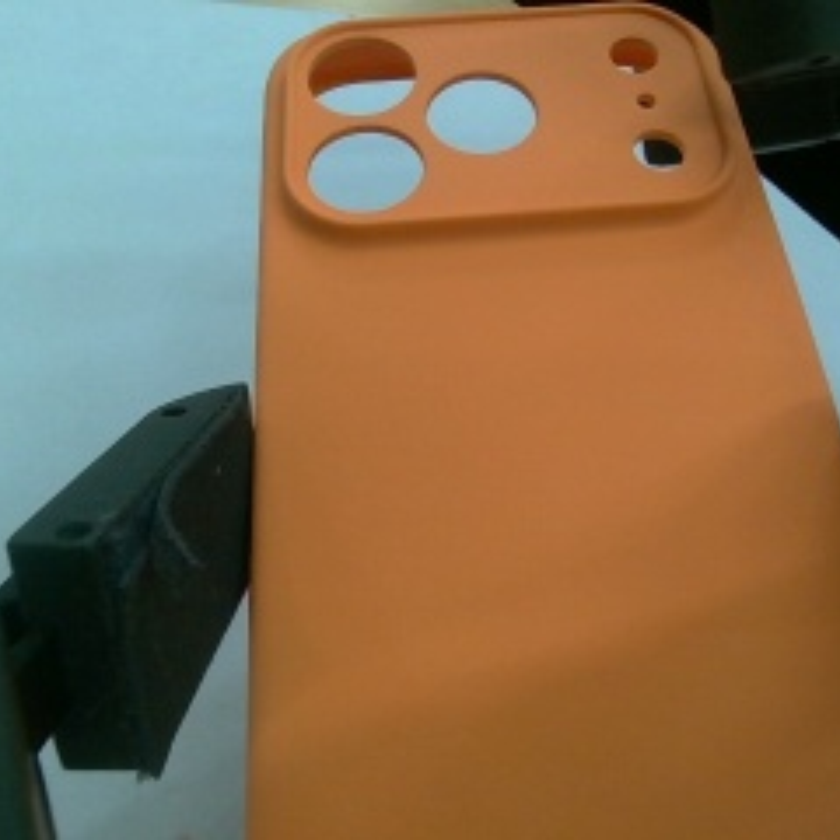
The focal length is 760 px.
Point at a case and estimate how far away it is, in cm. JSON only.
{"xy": [558, 435], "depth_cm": 8.4}
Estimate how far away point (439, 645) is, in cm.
7.6
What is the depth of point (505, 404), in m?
0.086
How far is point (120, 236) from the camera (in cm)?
22.1
